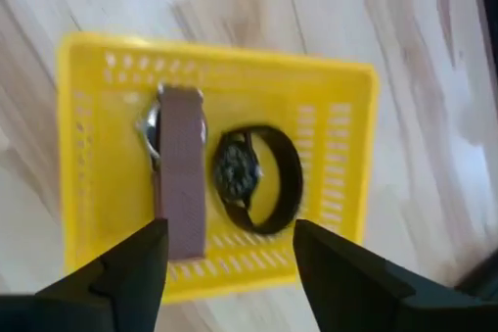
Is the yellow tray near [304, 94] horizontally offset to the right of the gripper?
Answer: yes
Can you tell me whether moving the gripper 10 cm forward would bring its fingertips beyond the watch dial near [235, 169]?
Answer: yes
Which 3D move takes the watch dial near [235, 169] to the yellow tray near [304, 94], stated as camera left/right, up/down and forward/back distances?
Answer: right: 4.3 cm; up: 4.6 cm; forward: 0.8 cm
